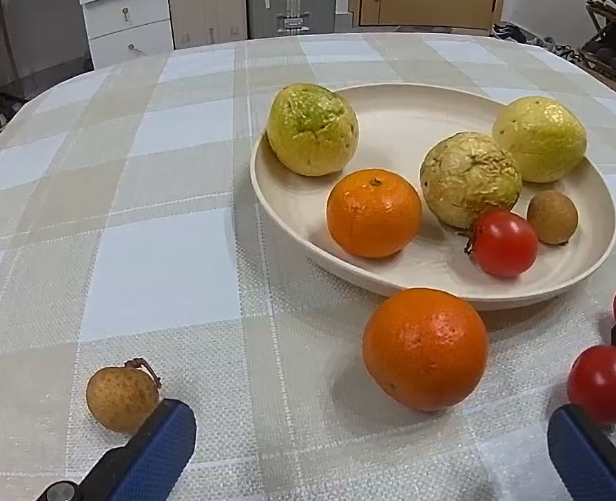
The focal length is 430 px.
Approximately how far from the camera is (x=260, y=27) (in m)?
1.883

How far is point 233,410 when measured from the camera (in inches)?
6.62

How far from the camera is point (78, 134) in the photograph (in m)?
0.369

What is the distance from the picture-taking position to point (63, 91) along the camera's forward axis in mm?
477

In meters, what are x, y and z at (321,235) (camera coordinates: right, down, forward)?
(0.007, -0.009, 0.237)

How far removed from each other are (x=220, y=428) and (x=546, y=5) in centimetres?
325.1

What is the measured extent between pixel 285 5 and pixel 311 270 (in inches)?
79.29

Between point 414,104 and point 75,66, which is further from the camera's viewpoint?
point 75,66

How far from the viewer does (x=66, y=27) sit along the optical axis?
208.1cm

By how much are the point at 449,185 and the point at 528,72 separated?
0.387 m

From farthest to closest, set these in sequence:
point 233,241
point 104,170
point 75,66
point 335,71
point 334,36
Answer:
point 75,66
point 334,36
point 335,71
point 104,170
point 233,241

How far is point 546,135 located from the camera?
233mm

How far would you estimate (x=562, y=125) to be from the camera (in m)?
0.230

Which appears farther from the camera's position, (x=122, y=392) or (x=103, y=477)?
(x=122, y=392)

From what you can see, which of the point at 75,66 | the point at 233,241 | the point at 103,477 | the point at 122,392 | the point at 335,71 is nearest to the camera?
the point at 103,477

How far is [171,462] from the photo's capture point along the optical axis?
3.91 inches

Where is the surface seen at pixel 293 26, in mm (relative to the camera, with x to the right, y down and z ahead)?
(-104, -1118, 1914)

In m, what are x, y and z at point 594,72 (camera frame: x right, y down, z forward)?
(1.333, -0.901, 1.571)

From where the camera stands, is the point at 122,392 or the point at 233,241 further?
the point at 233,241

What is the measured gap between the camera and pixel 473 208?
8.27 inches

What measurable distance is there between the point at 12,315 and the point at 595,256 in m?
0.337

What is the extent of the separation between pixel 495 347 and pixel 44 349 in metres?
0.232

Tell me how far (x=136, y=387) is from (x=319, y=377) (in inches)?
3.08
